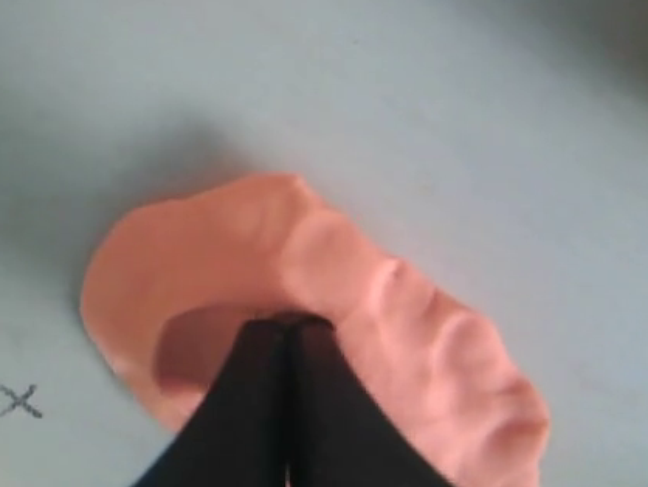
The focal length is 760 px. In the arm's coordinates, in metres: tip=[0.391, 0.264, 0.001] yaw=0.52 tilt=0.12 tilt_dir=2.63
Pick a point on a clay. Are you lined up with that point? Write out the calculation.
Clay: at (248, 248)
Where the gripper would land: (294, 309)
Offset right in the picture ~ -0.009 m
Offset up in the picture ~ 0.017 m
Picture right, in the arm's axes = (cos(yaw), sin(yaw)) = (cos(0.52), sin(0.52)) = (0.868, 0.497)
Picture up, in the arm's axes = (-sin(yaw), cos(yaw)) = (-0.497, 0.868)
Move = offset right * picture right + offset up * picture up = -0.009 * (0.868, 0.497) + 0.017 * (-0.497, 0.868) = (-0.016, 0.010) m
New position = tip + move = (0.391, 0.264) + (-0.016, 0.010) = (0.375, 0.274) m
Length of the move = sqrt((-0.016)**2 + 0.010**2) = 0.019 m
Lined up (within 0.02 m)? 0.019 < 0.02, so yes
